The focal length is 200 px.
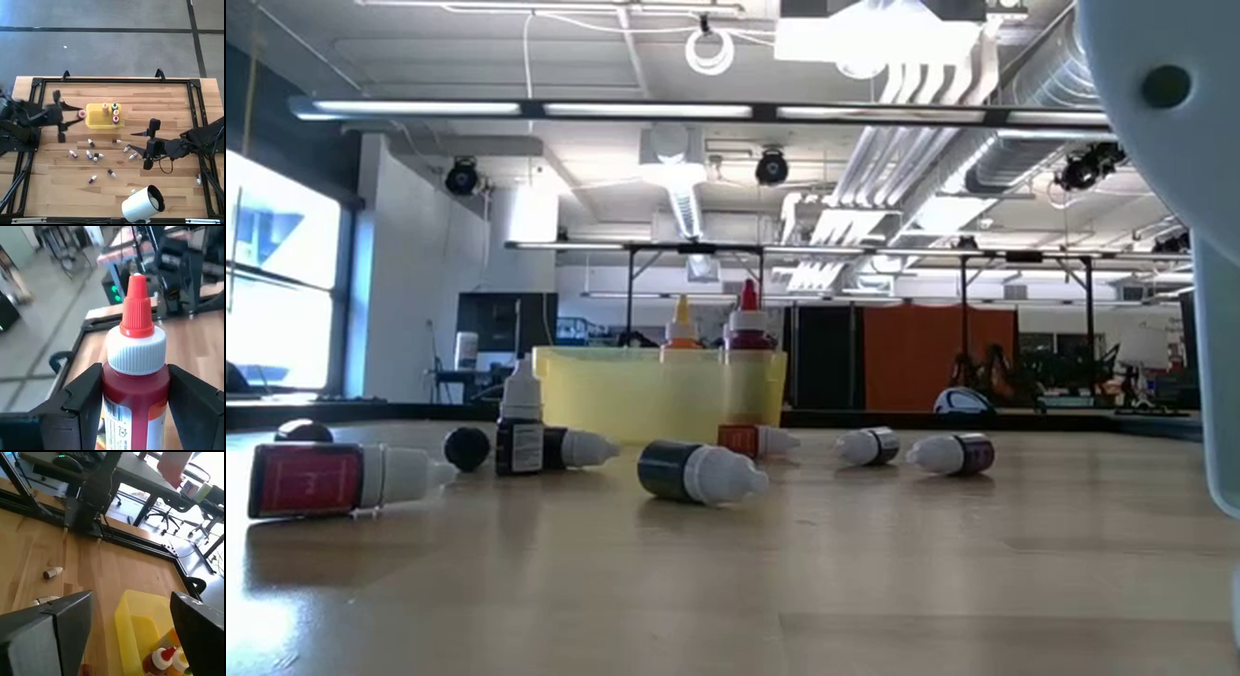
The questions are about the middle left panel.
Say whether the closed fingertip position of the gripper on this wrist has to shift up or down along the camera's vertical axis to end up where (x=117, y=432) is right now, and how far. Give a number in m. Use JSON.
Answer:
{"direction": "down", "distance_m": 0.023}

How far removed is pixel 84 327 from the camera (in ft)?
2.928

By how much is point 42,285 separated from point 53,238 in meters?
1.302

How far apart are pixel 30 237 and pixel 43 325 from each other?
11.658 ft

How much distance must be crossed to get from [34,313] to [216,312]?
11.664 ft

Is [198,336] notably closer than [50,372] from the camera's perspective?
Yes

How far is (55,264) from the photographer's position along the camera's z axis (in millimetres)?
5435

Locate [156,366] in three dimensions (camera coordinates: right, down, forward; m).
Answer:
(0.018, 0.012, 0.081)

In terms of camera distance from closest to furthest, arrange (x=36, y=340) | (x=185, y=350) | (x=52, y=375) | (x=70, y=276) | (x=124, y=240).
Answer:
(x=185, y=350) < (x=124, y=240) < (x=52, y=375) < (x=36, y=340) < (x=70, y=276)

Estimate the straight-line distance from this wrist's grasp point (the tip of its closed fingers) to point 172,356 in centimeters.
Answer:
52.5

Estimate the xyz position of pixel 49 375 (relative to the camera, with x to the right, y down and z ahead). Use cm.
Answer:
(-67.3, 40.1, 220.2)

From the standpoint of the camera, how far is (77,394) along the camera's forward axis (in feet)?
0.228

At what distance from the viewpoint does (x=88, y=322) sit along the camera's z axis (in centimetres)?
90.4

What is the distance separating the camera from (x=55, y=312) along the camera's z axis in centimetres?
345.3

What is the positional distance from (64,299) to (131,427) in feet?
12.725

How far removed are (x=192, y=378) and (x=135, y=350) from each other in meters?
0.031

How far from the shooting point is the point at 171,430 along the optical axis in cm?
43.7

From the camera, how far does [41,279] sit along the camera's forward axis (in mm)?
5240

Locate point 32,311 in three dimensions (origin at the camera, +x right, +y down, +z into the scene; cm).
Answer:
(-150.9, -50.0, 387.6)

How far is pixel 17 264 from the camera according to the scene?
522.1 cm

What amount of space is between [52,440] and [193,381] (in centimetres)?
6.2

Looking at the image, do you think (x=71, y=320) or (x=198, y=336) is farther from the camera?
(x=71, y=320)

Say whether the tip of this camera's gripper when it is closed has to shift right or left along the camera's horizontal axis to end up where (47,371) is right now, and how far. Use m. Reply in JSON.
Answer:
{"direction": "left", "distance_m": 0.728}

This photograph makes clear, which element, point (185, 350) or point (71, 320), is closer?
point (185, 350)

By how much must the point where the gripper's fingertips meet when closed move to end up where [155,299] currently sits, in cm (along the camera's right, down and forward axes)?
(17.7, -18.6, 76.4)

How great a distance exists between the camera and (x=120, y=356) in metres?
0.079

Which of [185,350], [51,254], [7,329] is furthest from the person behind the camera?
[51,254]
